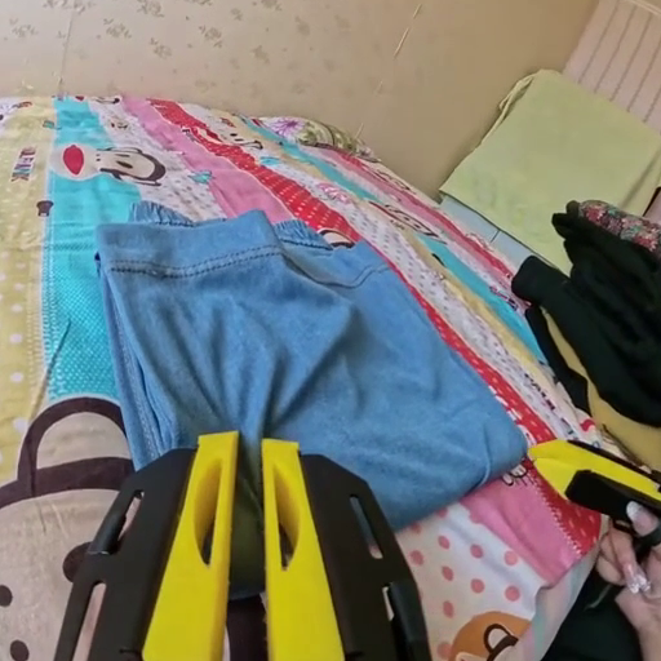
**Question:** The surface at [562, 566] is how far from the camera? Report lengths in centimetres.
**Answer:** Maybe 25.0 centimetres.

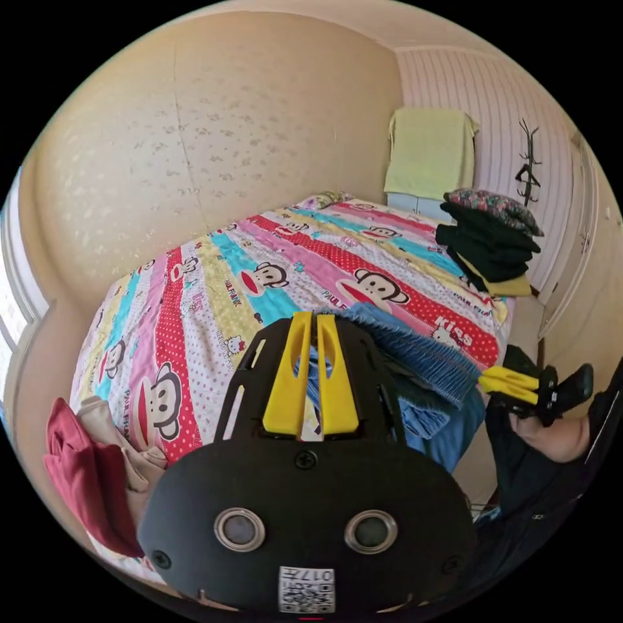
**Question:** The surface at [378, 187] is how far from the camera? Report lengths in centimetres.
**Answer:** Maybe 217.2 centimetres.

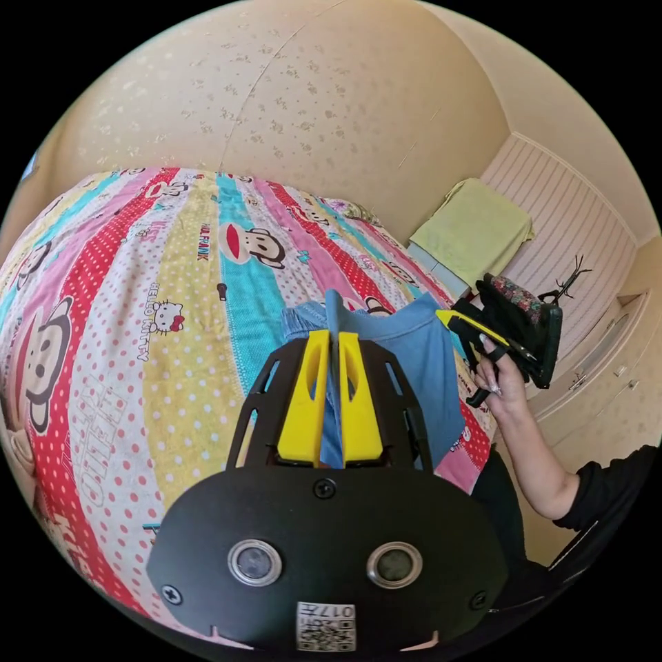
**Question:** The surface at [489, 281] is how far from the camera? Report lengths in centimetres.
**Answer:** Maybe 67.4 centimetres.

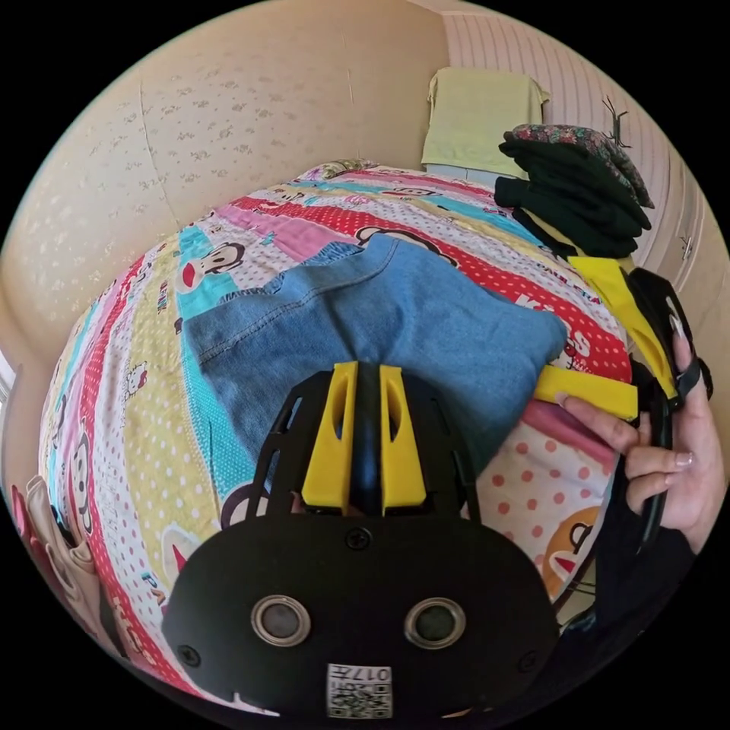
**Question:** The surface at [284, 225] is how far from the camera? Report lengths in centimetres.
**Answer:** Maybe 51.9 centimetres.

